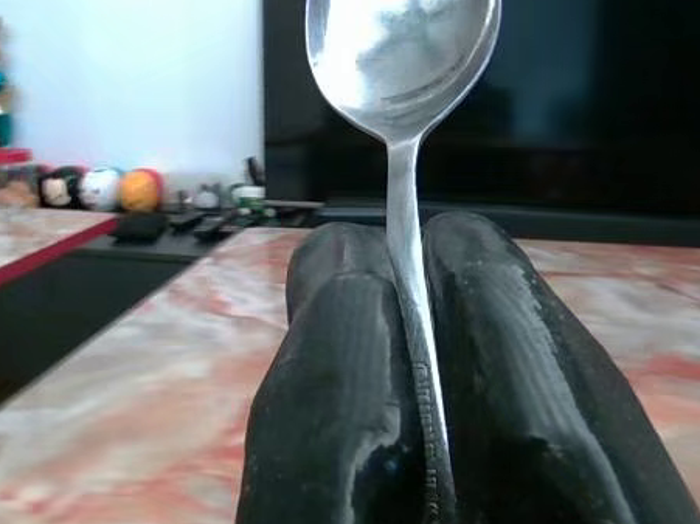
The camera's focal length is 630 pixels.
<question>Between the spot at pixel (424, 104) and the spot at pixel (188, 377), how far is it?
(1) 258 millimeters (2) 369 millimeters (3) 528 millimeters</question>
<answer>2</answer>
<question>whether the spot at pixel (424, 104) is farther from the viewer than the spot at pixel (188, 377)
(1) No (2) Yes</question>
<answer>1</answer>
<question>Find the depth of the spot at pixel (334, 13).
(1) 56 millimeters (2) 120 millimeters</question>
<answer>2</answer>
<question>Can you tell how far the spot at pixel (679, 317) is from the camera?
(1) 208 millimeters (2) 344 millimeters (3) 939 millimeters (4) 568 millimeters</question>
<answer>4</answer>
